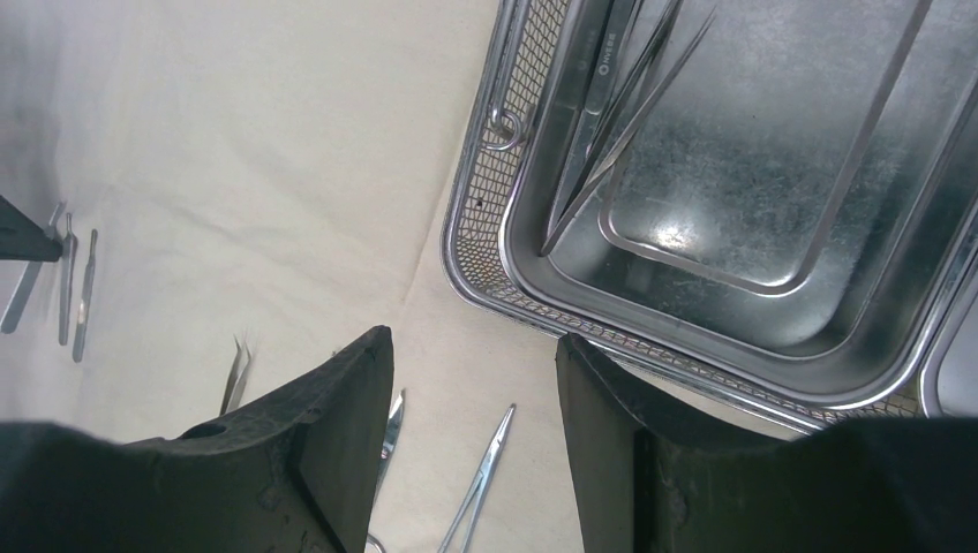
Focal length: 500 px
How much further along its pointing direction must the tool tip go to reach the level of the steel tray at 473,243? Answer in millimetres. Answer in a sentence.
The forward distance from the fingertips along the gripper's axis to the steel tray at 473,243 is 69 mm.
